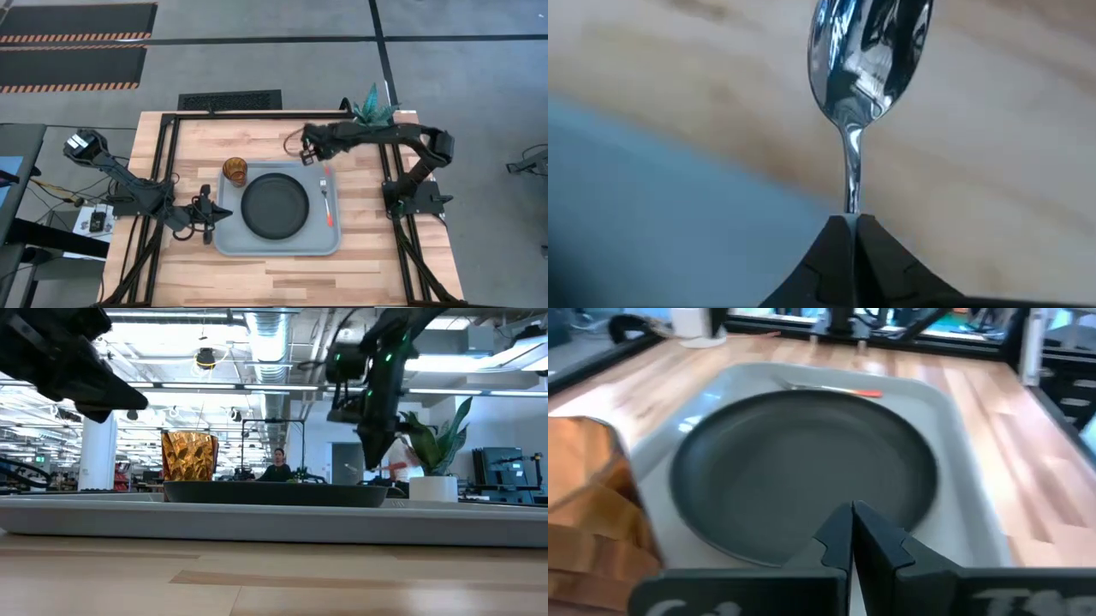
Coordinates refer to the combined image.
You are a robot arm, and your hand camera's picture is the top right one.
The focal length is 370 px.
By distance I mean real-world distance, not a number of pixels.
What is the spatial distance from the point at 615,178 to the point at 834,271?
12.4cm

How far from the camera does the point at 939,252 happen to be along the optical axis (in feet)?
0.53

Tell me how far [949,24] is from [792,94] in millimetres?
73

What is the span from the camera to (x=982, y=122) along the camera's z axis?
0.16 metres

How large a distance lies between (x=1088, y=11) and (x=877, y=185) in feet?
0.38

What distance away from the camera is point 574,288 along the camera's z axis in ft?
0.49

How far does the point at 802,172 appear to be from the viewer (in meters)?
0.16

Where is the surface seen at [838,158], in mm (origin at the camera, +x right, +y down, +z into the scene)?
(7, 2, 159)

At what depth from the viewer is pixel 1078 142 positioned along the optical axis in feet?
0.54

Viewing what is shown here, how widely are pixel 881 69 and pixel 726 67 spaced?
7.6 cm

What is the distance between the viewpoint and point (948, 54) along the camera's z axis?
162 millimetres

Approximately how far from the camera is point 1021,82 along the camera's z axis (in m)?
0.16

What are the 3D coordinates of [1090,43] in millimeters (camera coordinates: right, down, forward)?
(115, -47, 165)

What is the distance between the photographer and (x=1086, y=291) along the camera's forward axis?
6.42 inches
